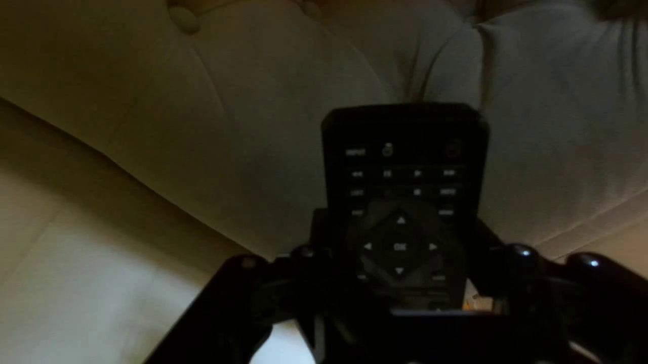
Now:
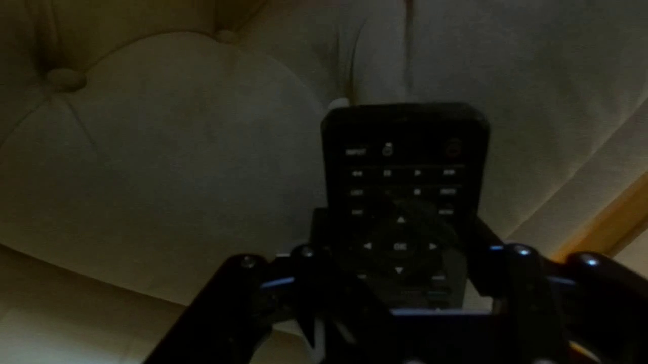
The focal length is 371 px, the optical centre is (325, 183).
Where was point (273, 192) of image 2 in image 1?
hidden
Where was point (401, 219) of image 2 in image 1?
moved
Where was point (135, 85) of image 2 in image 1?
[247, 46]
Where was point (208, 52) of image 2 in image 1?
[304, 27]
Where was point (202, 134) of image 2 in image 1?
[302, 110]
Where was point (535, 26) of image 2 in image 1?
[595, 117]
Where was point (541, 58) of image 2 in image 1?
[589, 142]
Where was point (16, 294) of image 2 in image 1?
[84, 197]
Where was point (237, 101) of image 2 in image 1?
[329, 86]
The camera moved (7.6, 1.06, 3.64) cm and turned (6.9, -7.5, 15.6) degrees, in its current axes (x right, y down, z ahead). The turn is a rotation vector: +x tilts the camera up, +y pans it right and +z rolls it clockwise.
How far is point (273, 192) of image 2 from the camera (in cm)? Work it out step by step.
Match in image 1: hidden, so can't triangulate
Depth ~ 20.1 cm
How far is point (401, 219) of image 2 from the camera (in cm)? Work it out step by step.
Match in image 1: it moved, so can't triangulate
Depth ~ 14.7 cm
